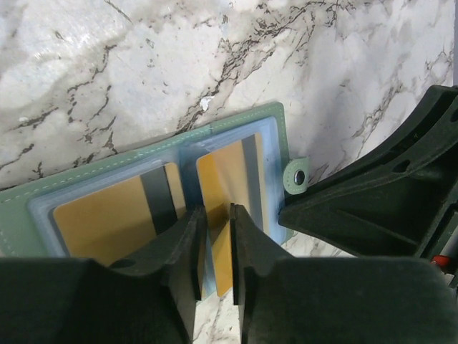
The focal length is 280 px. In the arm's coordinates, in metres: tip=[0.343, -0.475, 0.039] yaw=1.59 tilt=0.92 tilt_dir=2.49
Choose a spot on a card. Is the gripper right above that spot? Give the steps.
Card: pixel (105, 225)
Going straight down, the gripper lands at: (215, 209)
Error right in the picture: about -0.056 m
Error up in the picture: about 0.004 m
Picture right, in the arm's axes = (cos(yaw), sin(yaw)) = (cos(1.59), sin(1.59)) = (-0.019, 1.000)
Picture up, in the arm's axes = (-sin(yaw), cos(yaw)) = (-1.000, -0.019)
Move = error right * picture right + error up * picture up = -0.056 * (-0.019, 1.000) + 0.004 * (-1.000, -0.019) = (-0.003, -0.056) m
Goal = tip + move = (0.343, -0.475) + (-0.003, -0.056) = (0.340, -0.531) m
Distance to move = sqrt((-0.003)^2 + (-0.056)^2) = 0.056 m
Lined up (within 0.02 m)? 0.056 >= 0.02, so no
